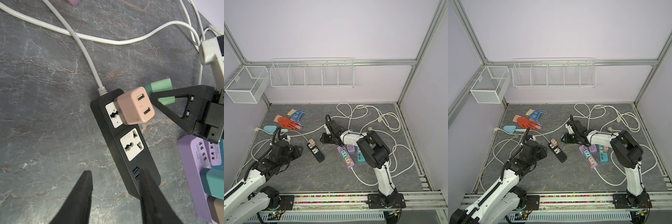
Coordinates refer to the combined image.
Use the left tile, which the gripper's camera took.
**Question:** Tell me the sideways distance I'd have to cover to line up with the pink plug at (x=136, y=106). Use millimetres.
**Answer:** 30 millimetres to the right

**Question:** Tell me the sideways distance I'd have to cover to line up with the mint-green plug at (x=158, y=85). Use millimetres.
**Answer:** 82 millimetres to the right

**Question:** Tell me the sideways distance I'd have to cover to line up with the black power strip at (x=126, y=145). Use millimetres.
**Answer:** 22 millimetres to the right

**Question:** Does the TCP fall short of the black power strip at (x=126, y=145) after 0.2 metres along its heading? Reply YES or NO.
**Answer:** NO

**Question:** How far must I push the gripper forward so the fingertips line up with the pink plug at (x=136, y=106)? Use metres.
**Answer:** 0.084 metres

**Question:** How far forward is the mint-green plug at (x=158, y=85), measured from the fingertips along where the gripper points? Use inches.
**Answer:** 6.4 inches

